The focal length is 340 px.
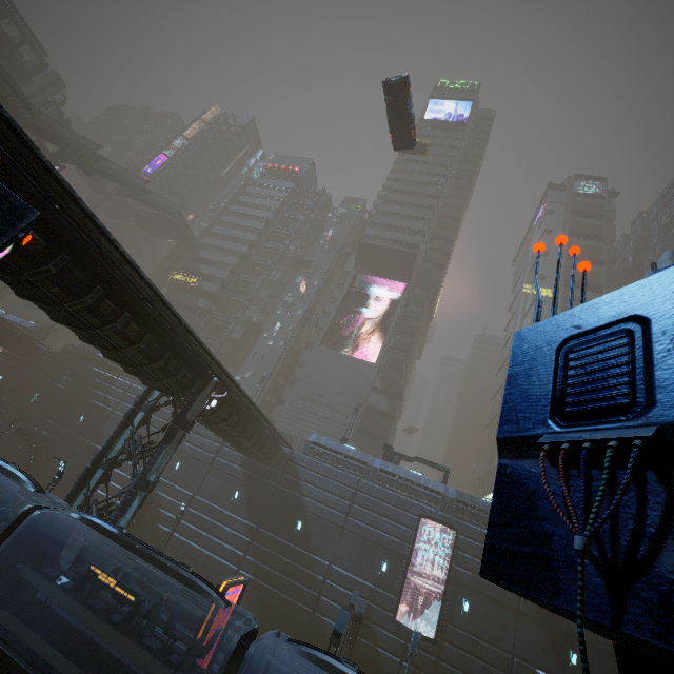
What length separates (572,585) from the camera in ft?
3.52

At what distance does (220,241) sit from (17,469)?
167ft

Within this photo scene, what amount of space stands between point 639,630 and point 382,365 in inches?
1857

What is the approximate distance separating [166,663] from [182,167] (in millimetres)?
87508

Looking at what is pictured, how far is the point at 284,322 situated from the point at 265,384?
33.0 ft

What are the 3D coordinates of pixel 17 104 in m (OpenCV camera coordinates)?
(-31.27, -22.72, 32.97)

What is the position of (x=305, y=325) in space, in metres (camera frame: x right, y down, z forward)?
(-4.97, -1.77, 53.91)

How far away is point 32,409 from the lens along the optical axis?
109 feet

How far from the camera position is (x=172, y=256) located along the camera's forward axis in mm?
60031

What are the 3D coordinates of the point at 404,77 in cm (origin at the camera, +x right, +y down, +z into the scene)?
(423, -1616, 2098)

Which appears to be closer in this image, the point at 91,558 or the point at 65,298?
the point at 65,298

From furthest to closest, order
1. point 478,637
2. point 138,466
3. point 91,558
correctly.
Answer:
point 138,466, point 478,637, point 91,558

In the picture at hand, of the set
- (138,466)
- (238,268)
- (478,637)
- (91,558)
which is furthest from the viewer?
(238,268)

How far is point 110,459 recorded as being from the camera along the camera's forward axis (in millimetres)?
15508

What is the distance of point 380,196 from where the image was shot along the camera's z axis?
67.8 metres

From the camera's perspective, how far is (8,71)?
1809 inches

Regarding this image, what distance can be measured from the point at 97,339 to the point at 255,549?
20.1 m

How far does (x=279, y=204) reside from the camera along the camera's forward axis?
203 feet

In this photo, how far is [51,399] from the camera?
3366 cm

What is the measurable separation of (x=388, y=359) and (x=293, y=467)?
2397cm

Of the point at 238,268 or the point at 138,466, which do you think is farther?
the point at 238,268

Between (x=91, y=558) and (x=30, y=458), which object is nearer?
(x=91, y=558)

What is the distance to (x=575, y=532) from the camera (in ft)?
3.50
